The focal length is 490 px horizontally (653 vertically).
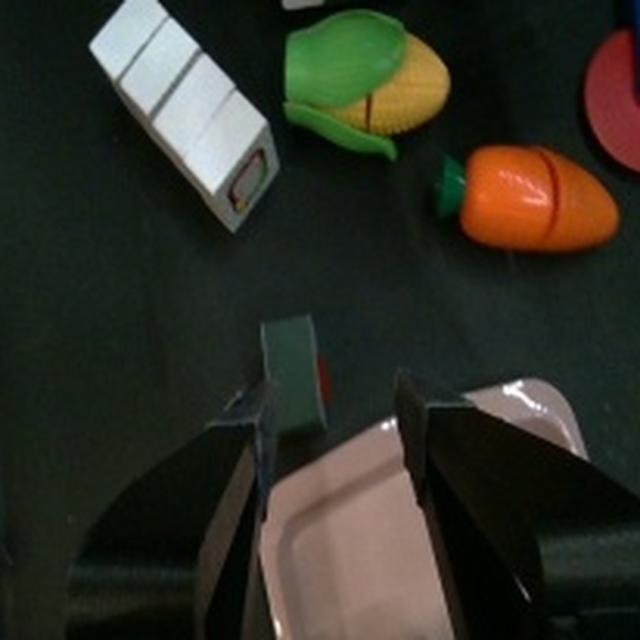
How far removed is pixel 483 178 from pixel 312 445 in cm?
11.9

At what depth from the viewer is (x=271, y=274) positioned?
0.817 feet

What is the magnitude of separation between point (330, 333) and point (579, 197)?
0.12 meters

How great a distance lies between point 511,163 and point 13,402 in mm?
255

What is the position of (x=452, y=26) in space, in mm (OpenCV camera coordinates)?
(73, -121, 272)

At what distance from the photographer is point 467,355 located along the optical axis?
234mm

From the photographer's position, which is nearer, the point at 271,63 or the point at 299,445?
the point at 299,445

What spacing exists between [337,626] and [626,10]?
0.915 feet

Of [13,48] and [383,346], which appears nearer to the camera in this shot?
[383,346]

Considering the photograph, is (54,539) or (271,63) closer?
(54,539)

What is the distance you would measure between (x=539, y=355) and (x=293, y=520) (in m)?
0.13

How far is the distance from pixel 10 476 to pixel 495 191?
9.91 inches

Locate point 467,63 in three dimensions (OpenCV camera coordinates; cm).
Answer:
(8.0, -10.4, 26.7)

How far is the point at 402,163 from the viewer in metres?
0.26

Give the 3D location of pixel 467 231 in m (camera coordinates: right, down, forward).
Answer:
(0.069, -0.031, 0.229)

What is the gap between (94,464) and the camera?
23.4cm

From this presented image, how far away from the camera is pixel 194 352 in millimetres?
243

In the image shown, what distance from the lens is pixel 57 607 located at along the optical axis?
0.727ft

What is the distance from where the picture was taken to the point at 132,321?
249 millimetres

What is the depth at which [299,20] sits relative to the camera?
279 mm

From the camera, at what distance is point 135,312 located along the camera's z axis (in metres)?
0.25
